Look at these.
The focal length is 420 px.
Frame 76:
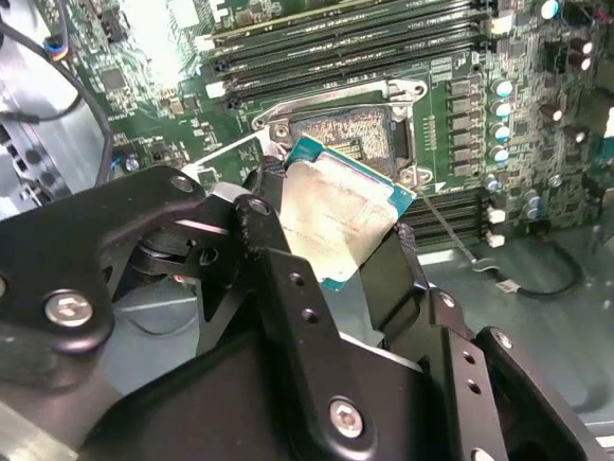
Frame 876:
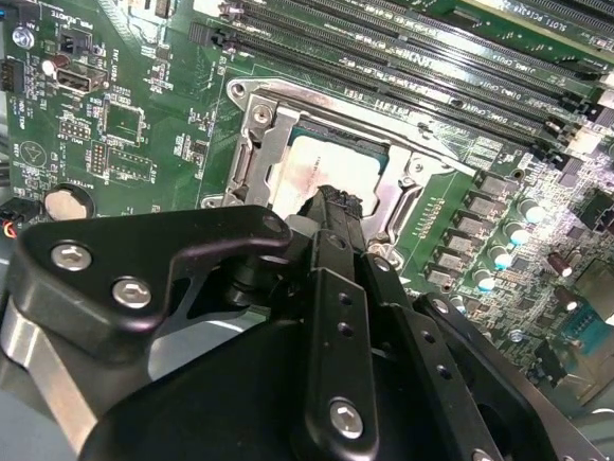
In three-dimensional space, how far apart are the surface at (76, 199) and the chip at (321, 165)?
It comes to 4.6 inches.

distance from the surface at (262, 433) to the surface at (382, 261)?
Around 2.9 inches, point to point.

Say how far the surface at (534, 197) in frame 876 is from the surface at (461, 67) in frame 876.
The distance is about 2.8 inches.

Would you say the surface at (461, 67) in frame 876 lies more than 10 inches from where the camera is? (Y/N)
N.

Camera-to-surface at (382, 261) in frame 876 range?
Its depth is about 5.0 inches.

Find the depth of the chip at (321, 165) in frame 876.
Somewhere near 7.0 inches.

